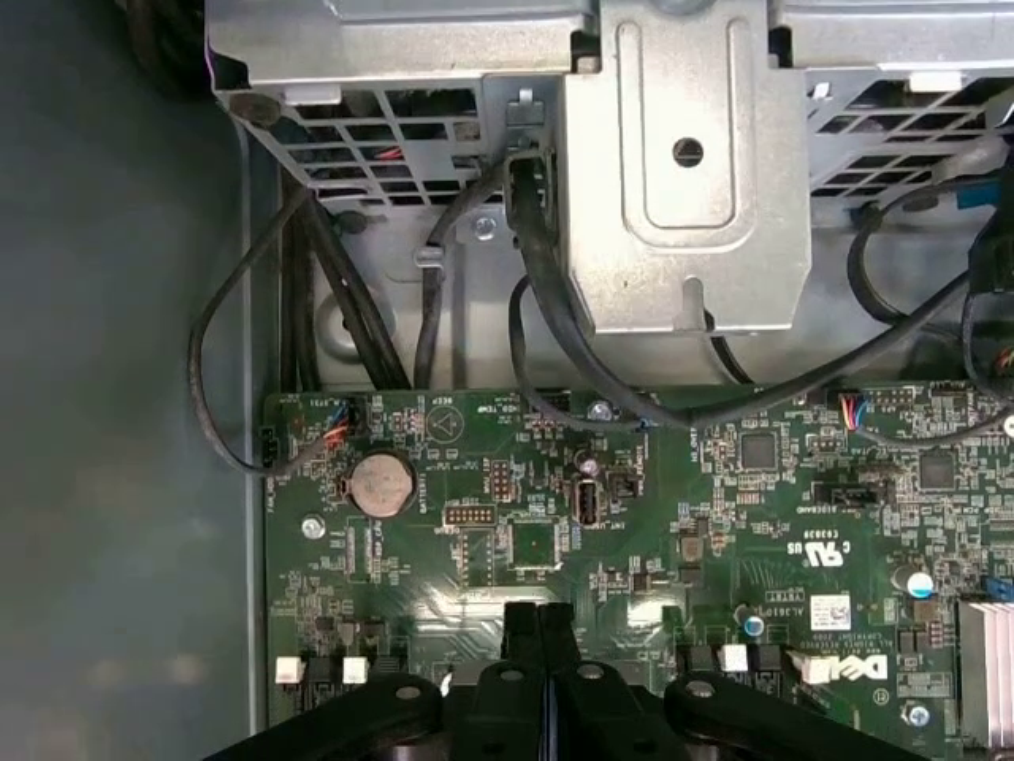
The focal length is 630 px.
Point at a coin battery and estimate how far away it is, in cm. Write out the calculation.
Location: (382, 479)
Edge pixels: (359, 461), (406, 508)
Apparent span = √((406 − 359)² + (508 − 461)²) = 66 px
Actual span ≈ 2.1 cm
Distance from the camera = focal length × actual span / apparent span = 630 × 2.1 / 66 = 20.0 cm
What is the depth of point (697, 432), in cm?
20.5
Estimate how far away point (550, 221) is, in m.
0.142
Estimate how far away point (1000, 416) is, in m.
0.201
